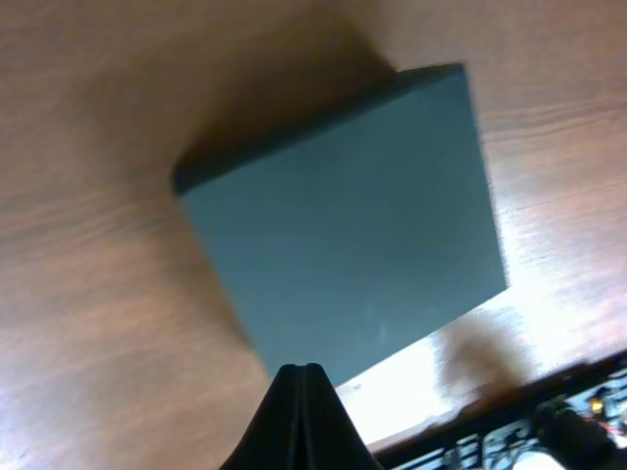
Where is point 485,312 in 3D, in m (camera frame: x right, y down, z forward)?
(0.186, 0.084, 0.461)

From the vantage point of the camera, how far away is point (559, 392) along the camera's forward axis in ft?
1.721

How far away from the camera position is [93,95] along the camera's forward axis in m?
0.282

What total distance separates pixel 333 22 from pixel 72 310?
0.295m

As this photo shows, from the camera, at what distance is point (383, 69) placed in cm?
34.4

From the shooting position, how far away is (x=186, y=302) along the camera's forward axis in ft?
1.135

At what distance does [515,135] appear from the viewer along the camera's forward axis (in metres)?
0.404

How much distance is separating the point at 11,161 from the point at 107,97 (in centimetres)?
7.7

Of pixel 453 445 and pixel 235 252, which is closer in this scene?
pixel 235 252

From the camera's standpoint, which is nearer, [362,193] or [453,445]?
[362,193]

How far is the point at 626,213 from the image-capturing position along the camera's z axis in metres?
0.488

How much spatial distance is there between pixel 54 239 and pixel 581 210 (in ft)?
1.663

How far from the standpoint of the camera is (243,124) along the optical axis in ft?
1.051

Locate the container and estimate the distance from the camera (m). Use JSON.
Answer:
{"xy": [352, 223], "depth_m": 0.280}

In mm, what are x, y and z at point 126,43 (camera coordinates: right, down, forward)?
(-126, -128, 280)

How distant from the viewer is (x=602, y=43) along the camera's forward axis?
1.336 ft

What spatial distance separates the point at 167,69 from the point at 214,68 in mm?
32

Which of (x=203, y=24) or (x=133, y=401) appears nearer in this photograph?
(x=203, y=24)
